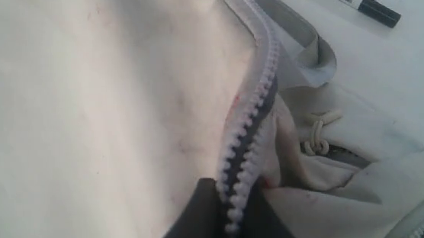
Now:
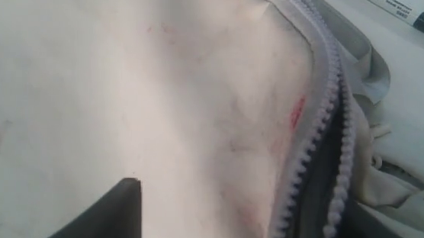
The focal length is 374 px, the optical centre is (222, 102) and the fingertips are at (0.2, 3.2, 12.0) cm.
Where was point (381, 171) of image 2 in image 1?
[325, 156]
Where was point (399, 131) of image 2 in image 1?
[347, 113]
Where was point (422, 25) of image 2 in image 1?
[365, 9]
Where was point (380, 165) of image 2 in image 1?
[327, 150]
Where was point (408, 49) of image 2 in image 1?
[354, 32]
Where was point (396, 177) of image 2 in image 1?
[336, 161]
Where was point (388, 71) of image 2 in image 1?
[334, 55]
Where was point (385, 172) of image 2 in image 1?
[327, 158]
